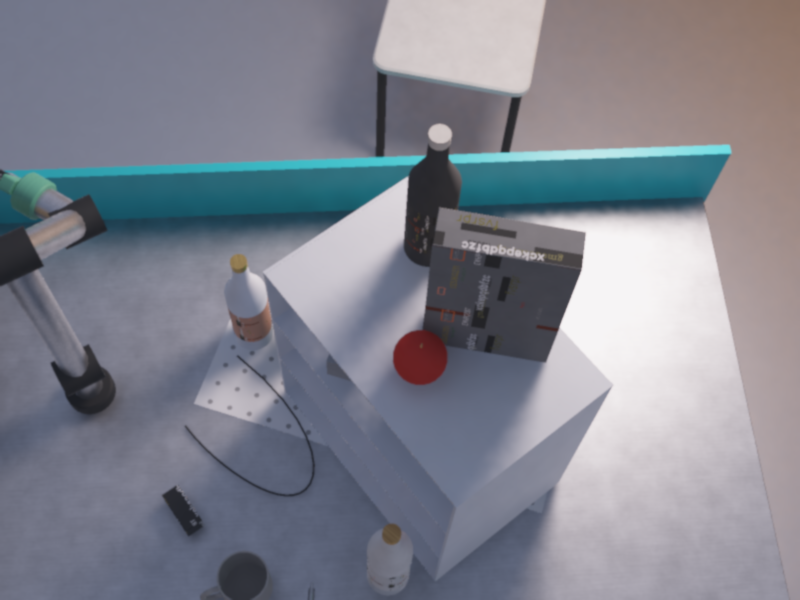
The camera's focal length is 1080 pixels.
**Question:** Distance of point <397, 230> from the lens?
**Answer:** 1.69 metres

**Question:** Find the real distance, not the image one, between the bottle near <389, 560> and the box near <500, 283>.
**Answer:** 0.58 metres

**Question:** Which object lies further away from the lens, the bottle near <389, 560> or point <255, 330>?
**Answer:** point <255, 330>

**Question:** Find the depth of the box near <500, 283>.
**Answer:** 1.40 metres

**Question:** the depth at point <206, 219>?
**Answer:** 2.27 metres

